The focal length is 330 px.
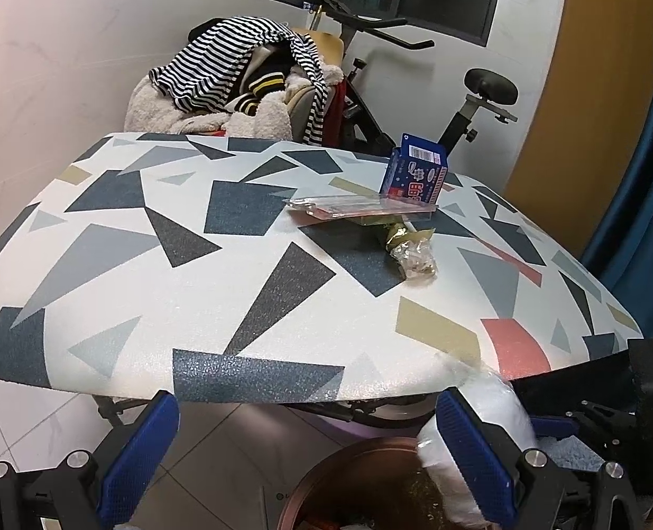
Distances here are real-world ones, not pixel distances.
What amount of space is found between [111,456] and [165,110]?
39.76 inches

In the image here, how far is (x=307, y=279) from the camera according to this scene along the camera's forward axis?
0.292m

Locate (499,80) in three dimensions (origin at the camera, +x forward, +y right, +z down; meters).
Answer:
(0.903, 0.622, -0.671)

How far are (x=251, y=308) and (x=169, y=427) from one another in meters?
0.156

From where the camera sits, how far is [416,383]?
23.0cm

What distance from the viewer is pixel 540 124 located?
659mm

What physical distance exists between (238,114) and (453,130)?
29.66 inches

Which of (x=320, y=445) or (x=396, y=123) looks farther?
(x=396, y=123)

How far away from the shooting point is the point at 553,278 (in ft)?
1.408

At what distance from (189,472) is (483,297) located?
0.614 metres

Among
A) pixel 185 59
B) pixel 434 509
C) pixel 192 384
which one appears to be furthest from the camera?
pixel 185 59

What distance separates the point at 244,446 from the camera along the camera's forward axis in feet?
1.953

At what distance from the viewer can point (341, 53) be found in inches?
39.48

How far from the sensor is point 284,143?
0.655m

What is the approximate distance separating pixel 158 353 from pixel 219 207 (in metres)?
0.220

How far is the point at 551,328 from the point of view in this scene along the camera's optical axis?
1.044 feet

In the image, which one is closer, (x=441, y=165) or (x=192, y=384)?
(x=192, y=384)

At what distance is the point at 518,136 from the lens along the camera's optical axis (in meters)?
1.146

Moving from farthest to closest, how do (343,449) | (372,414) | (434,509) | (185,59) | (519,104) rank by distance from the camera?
(519,104) → (185,59) → (372,414) → (434,509) → (343,449)

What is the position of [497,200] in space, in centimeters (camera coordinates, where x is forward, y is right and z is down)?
(69.8, 41.1, -16.3)

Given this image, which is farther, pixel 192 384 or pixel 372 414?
pixel 372 414

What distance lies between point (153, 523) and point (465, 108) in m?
1.477

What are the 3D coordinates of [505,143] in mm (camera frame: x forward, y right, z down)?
(1190, 776, -540)
